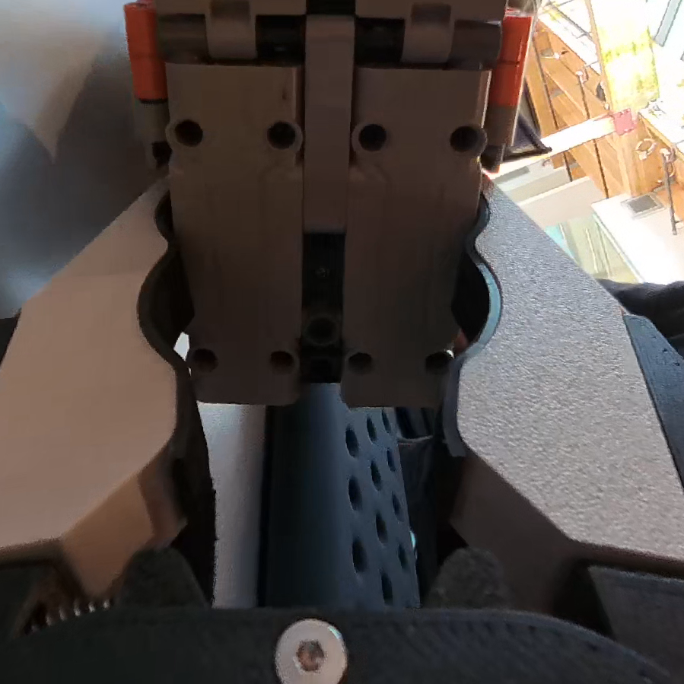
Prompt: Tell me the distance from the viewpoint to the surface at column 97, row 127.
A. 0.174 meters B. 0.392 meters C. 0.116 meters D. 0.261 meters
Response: A.

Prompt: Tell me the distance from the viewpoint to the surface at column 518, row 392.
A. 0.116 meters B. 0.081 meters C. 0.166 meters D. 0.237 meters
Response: B.

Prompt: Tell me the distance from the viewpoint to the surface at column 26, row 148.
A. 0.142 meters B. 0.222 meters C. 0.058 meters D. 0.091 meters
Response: A.

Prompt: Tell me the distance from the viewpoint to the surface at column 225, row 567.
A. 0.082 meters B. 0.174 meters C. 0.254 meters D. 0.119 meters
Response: B.

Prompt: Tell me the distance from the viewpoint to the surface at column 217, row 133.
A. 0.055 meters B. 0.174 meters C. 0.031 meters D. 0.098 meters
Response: D.

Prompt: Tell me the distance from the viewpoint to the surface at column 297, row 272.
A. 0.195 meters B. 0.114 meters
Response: B.

